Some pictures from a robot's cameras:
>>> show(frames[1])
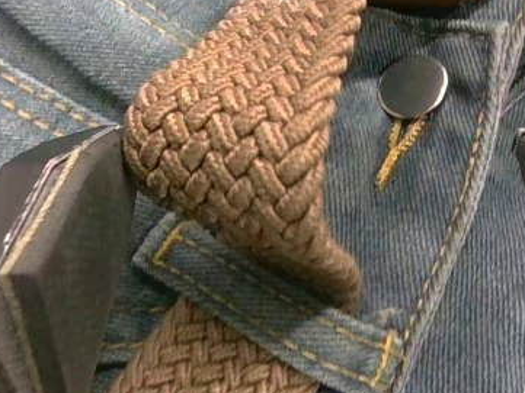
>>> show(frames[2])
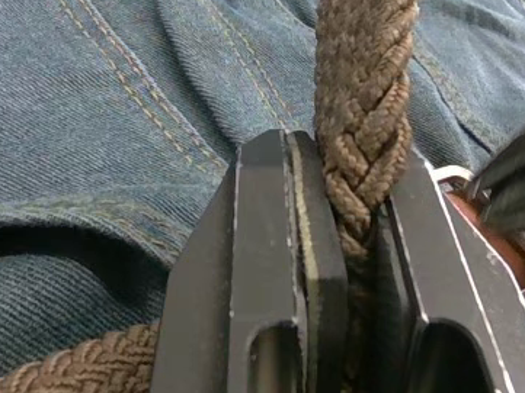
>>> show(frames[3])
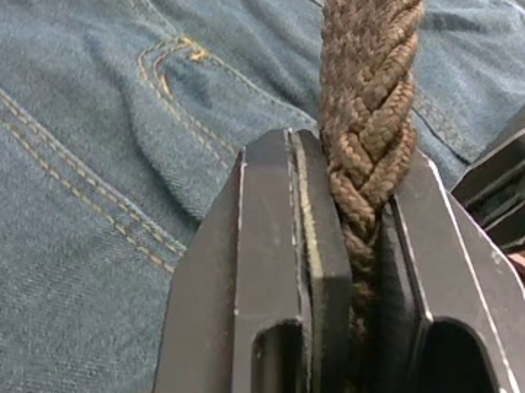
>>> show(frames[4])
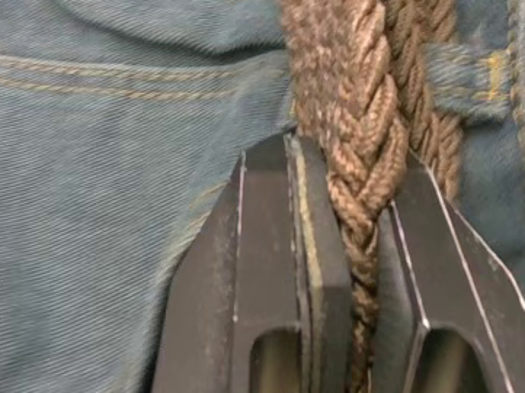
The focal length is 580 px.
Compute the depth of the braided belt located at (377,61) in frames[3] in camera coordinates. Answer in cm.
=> 7.0 cm or so.
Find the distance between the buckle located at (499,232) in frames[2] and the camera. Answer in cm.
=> 14.4 cm or so.
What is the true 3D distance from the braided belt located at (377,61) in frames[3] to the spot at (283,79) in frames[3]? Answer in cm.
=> roughly 18.3 cm
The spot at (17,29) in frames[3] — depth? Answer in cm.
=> Looks like 23.0 cm.
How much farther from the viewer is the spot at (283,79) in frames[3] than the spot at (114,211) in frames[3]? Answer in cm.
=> That's about 7.0 cm.
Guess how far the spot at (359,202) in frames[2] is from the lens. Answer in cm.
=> 6.9 cm, roughly.
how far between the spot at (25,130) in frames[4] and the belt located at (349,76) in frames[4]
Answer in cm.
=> It's about 14.0 cm.
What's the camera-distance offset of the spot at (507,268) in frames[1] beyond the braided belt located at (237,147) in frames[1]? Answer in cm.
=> The gap is 5.4 cm.
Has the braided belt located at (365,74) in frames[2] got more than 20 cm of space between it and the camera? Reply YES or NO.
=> NO
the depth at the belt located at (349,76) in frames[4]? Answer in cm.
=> Roughly 7.3 cm.
